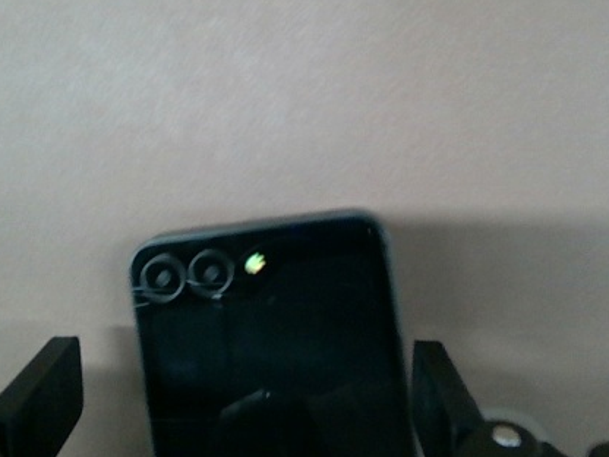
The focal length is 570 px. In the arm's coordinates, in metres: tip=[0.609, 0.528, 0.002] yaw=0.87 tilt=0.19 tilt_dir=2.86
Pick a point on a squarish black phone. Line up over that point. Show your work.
Squarish black phone: pixel (265, 359)
Spot straight below the gripper: (251, 355)
Error right in the image ≈ 0.004 m
Error up in the image ≈ 0.001 m
Image right, in the arm's axes = (cos(yaw), sin(yaw)) = (cos(0.87), sin(0.87)) = (0.645, 0.764)
Image up, in the arm's axes = (-sin(yaw), cos(yaw)) = (-0.764, 0.645)
Move = error right × image right + error up × image up = 0.004 × (0.645, 0.764) + 0.001 × (-0.764, 0.645) = (0.002, 0.004) m
New position = tip + move = (0.609, 0.528) + (0.002, 0.004) = (0.611, 0.532) m
Length of the move = √(0.002² + 0.004²) = 0.004 m
Lined up to begin with (within 0.02 m)? 0.004 < 0.02, so yes
